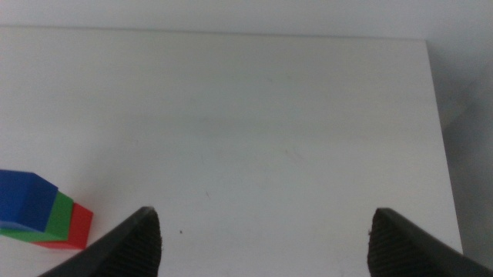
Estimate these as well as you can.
How far ahead of the fingertips is the blue cube near column 23, row 201, measured along the gripper's pointing direction? Tell me briefly.

19.5cm along the approach axis.

Need the left-right offset of the blue cube near column 23, row 201 wrt the fingertips. Tell me briefly.

About 22.3cm to the left.

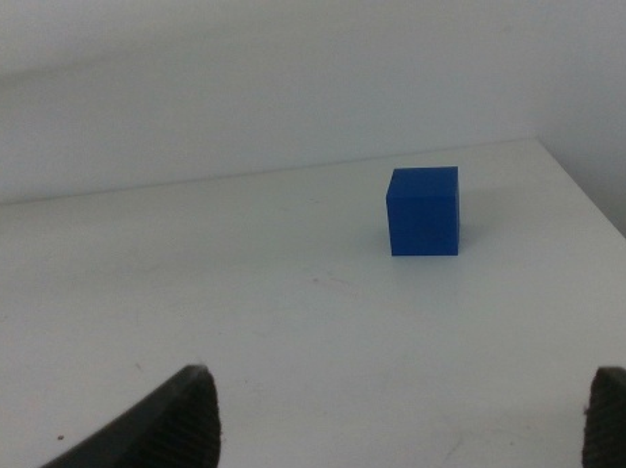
How far ahead of the fingertips is the blue cube, measured along the gripper's pointing direction? Tell me briefly.

31.3cm along the approach axis.

Need the left-right offset of the blue cube wrt the fingertips. Tell me briefly.

About 3.0cm to the right.

